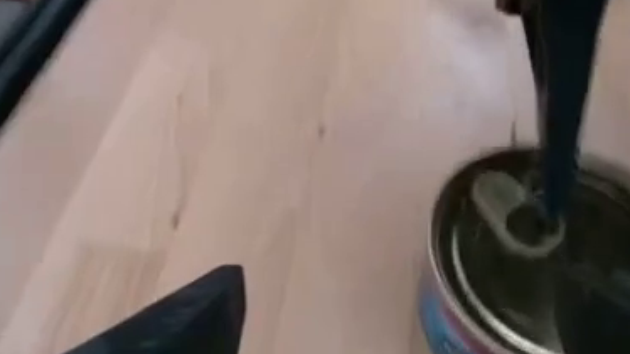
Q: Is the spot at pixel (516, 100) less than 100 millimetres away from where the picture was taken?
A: No.
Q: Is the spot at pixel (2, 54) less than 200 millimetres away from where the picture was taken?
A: No.
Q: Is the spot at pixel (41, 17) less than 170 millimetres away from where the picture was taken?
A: No.
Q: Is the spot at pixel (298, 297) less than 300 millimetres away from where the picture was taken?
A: Yes.
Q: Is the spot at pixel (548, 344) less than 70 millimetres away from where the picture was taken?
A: No.
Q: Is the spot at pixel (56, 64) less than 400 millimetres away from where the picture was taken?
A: Yes.
